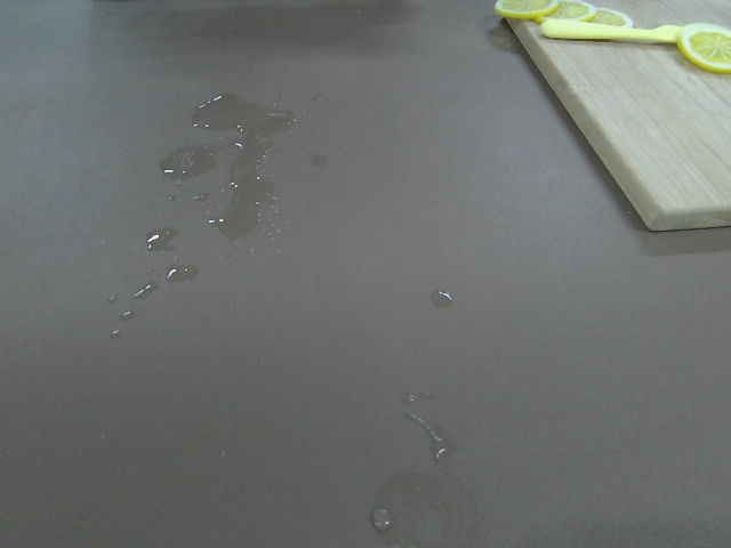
depth from camera for the spot at 426,34
No need to be exact. Reply in plain English.
Answer:
Somewhere near 0.51 metres.
Looking at this photo, what's the depth of the spot at 114,459? No need to be exact. Reply in plain English.
Answer:
I'd estimate 0.22 metres.
Let me know the depth of the spot at 665,64. No need to be exact. Reply in plain English.
Answer:
About 0.43 metres.
How far into the scene is the spot at 559,243, counting from the camera? No need to be exact. Reply in plain English.
Answer:
It's about 0.31 metres away.
Between the spot at 645,65 and the spot at 329,24, which is further from where the shot was taken? Reply in plain English.
Answer:
The spot at 329,24 is further away.
For this image, determine the depth of the spot at 213,65. No need to be exact. Reply in plain English.
Answer:
It's about 0.47 metres away.
